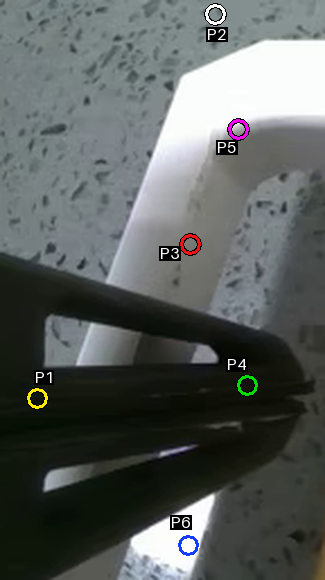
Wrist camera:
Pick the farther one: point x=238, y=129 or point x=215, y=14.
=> point x=215, y=14
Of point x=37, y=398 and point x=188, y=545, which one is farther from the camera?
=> point x=188, y=545
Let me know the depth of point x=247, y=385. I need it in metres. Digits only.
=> 0.105
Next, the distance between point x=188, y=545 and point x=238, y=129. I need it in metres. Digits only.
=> 0.079
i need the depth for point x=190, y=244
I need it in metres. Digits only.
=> 0.128
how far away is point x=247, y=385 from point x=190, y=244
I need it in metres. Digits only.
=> 0.032
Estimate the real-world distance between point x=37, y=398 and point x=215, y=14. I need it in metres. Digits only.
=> 0.129
